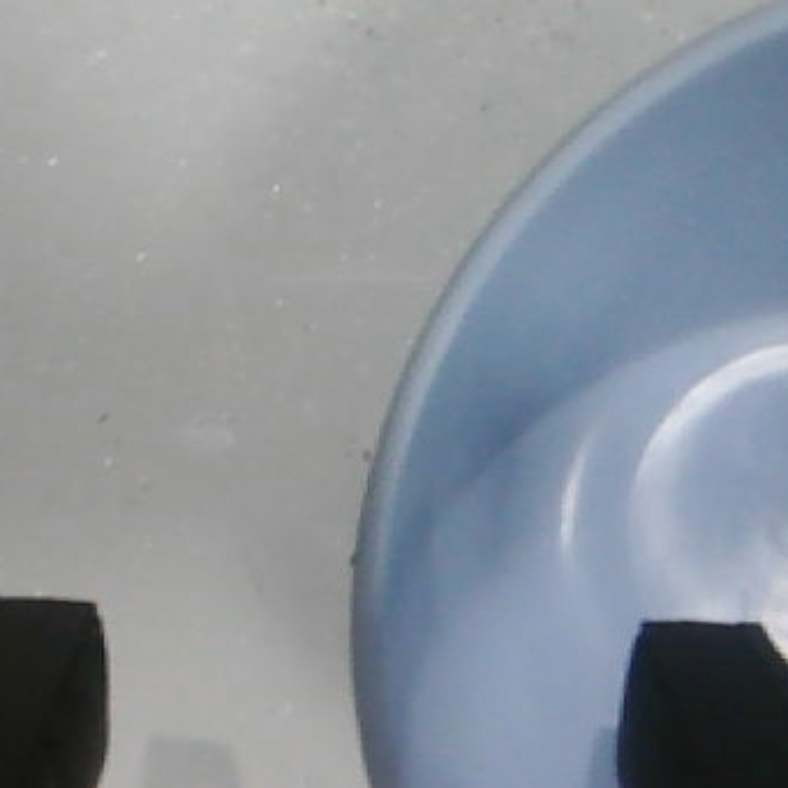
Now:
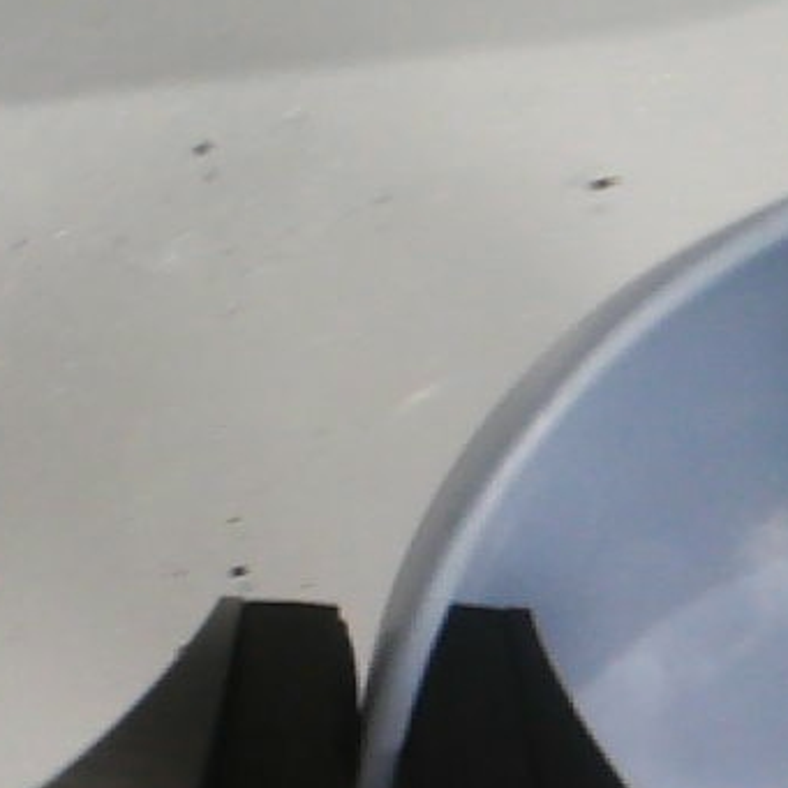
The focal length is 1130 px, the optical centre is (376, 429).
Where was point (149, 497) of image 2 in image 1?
[338, 345]
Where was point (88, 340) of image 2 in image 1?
[291, 115]
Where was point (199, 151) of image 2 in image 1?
out of view
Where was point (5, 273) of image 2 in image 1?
[193, 2]
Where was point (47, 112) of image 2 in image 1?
out of view
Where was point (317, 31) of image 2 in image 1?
out of view
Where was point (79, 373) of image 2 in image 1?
[272, 158]
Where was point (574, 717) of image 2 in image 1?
on the gripper
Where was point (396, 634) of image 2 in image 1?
on the gripper
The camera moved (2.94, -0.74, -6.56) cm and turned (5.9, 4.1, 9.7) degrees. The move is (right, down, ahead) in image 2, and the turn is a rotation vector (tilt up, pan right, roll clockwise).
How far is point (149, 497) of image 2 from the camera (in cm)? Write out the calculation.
Match in image 1: (338, 345)
Lens distortion: small
Without the rotation = (338, 345) rotated by (-5.9, -4.1, -9.7) degrees = (253, 475)
Parallax in x = 253 - 149 = 104 px
Pixels from centre = 253 - 376 = -123 px
Depth = (focal length × move right - pixels from centre × move ahead) / parallax = (1130 × 2.94 - (-123) × (-6.56)) / 104 = (3322.2 - 806.88) / 104 = 2515.32 / 104 = 24.2 cm
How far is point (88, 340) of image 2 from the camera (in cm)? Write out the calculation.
Match in image 1: (291, 115)
Lens distortion: small
Without the rotation = (291, 115) rotated by (-5.9, -4.1, -9.7) degrees = (171, 260)
Parallax in x = 171 - 88 = 83 px
Pixels from centre = 171 - 376 = -205 px
Depth = (focal length × move right - pixels from centre × move ahead) / parallax = (1130 × 2.94 - (-205) × (-6.56)) / 83 = (3322.2 - 1344.8) / 83 = 1977.4 / 83 = 23.8 cm
